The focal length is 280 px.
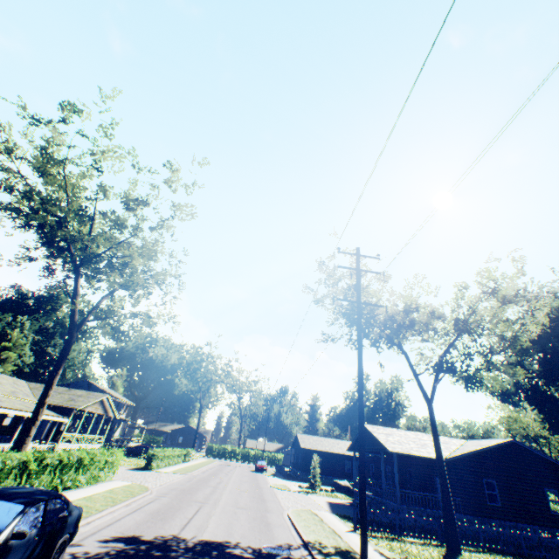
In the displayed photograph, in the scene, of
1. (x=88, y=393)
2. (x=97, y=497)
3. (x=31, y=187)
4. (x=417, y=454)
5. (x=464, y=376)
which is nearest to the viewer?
(x=97, y=497)

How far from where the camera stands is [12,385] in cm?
3011

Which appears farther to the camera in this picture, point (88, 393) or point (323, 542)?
point (88, 393)

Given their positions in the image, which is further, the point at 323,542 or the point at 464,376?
the point at 464,376

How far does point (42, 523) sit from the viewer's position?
6.52 metres

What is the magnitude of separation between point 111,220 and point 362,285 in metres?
19.1

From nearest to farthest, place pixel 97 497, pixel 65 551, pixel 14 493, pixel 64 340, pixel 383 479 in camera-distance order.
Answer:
pixel 14 493 → pixel 65 551 → pixel 97 497 → pixel 383 479 → pixel 64 340

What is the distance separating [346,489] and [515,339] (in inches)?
1161

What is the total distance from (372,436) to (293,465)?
34657 millimetres

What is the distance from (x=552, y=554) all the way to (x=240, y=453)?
2716 inches

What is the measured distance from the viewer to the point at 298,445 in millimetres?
51688

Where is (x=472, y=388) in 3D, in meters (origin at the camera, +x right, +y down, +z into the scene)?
(12.13, 6.82, 17.53)

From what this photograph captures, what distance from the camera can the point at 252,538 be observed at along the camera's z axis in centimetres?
1192

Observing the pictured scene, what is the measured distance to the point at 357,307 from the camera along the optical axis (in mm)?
11945

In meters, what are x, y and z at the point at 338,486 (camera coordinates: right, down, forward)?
(7.44, 26.16, 35.25)

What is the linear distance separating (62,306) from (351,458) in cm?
6915

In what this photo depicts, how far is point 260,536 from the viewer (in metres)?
12.3

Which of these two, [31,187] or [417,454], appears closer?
[31,187]

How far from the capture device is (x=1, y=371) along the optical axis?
155 feet

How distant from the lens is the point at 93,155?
18.6m

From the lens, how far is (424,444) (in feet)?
81.4

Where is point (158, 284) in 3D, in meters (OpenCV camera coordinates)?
(-12.73, 0.51, 29.41)

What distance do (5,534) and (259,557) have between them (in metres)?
8.05
